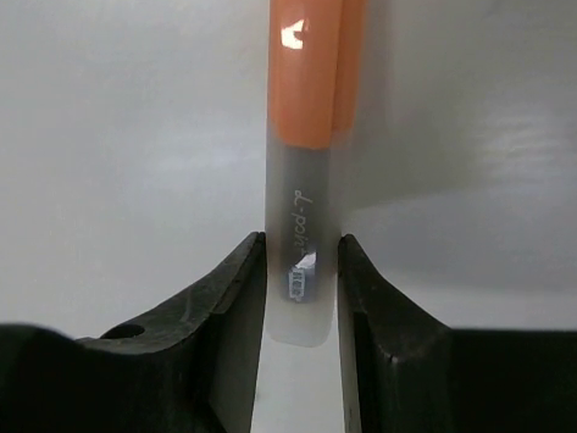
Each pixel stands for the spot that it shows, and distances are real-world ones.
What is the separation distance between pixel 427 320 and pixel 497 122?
0.247 feet

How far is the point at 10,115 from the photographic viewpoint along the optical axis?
158 mm

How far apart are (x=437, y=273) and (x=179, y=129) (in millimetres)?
100

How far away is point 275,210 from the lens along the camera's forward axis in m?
0.140

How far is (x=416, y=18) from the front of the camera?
0.389ft

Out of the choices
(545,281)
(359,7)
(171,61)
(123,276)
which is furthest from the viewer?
(123,276)

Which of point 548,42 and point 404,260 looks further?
point 404,260

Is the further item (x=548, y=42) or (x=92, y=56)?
(x=92, y=56)

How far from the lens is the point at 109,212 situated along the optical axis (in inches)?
6.94

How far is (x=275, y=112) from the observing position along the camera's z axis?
0.123 metres

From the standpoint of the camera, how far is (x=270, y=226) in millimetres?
144

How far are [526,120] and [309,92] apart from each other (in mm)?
64

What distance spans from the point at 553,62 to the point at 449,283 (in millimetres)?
83

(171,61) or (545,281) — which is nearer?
(171,61)

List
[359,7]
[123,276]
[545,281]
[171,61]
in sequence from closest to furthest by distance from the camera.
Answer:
[359,7] → [171,61] → [545,281] → [123,276]

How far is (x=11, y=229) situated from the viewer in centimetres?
19.0

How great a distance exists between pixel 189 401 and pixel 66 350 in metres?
0.028

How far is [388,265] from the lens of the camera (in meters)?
0.169

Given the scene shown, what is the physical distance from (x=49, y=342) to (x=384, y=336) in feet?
0.158

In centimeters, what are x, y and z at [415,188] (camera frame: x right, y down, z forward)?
(4.0, -0.9, 14.9)

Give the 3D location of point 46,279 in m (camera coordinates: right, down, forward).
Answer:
(-0.099, 0.026, 0.204)

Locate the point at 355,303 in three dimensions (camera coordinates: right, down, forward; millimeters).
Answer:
(13, 16, 92)

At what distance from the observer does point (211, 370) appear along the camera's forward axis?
0.078m
